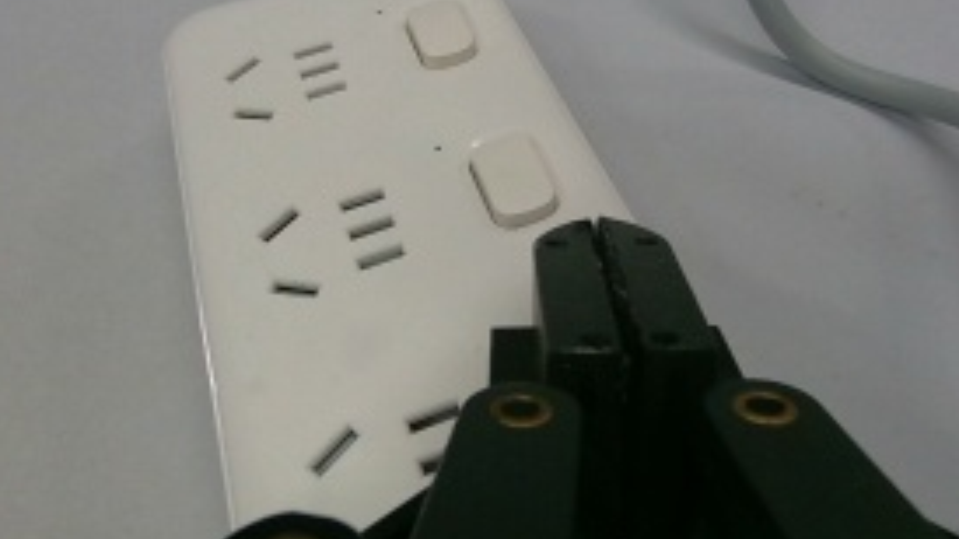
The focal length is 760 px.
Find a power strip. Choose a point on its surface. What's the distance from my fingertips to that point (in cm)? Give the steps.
Where the fingertips would meet: at (587, 282), depth ≈ 11.2 cm
Power strip: at (386, 159), depth ≈ 13.3 cm
Ahead = object depth − fingertip depth = 13.3 − 11.2 = 2.1 cm
Right of the fingertips ≈ -3.3 cm
Down from the fingertips ≈ -2.0 cm
Straight-line distance = √(ahead² + right² + down²) = √(2.1² + (-3.3)² + (-2.0)²) = 4.4 cm
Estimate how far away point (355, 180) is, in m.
0.131
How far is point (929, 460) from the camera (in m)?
0.125
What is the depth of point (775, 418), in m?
0.069
